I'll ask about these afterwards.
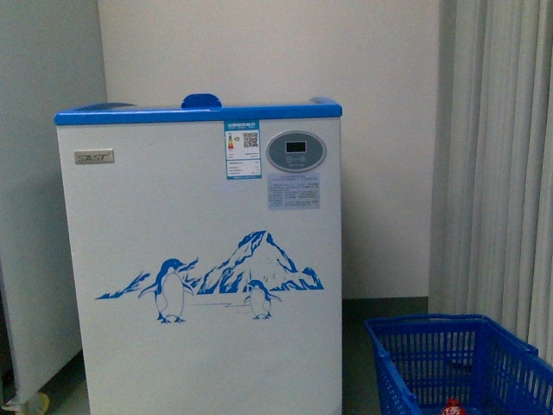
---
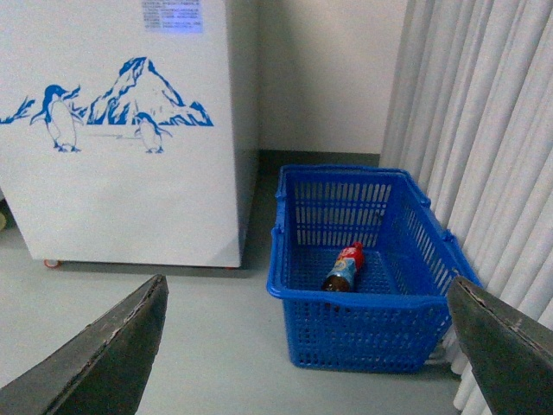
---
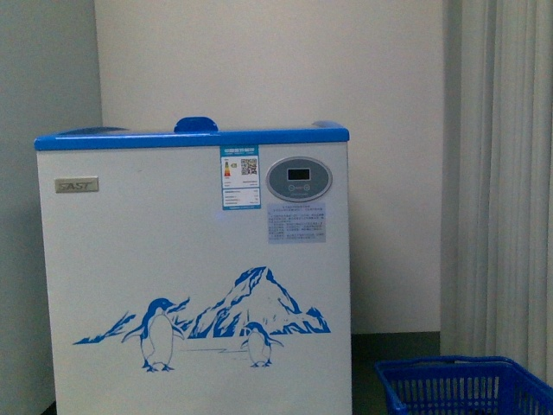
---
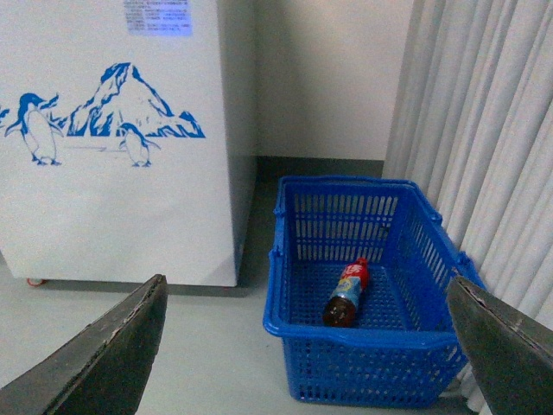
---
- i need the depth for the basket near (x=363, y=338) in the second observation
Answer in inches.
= 23.6
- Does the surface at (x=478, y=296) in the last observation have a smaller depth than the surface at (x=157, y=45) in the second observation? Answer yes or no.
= yes
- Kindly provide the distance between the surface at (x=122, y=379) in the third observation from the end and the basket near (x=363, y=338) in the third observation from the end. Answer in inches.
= 22.9
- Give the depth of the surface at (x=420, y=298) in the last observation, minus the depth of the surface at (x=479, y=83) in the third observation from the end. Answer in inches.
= 7.3
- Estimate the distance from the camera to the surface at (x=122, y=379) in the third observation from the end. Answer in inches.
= 3.1
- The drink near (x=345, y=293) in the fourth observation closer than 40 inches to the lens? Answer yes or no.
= yes
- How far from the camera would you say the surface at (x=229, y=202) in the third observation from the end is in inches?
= 28.7
